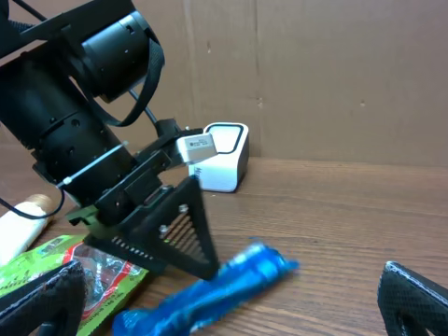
### Say the white tube at (6,238) is blown rightward. Does it drift toward the middle or the edge of the image?
the middle

### Should a rope on the white tube at (6,238) be pulled leftwards to centre it in the frame?
no

### Which side should I shove the green snack bag at (114,275) from, left or right, so it slides out of the frame across the closer side edge?
right

### Which way should the gripper drift, left or right, to bump into the green snack bag at (114,275)?
left

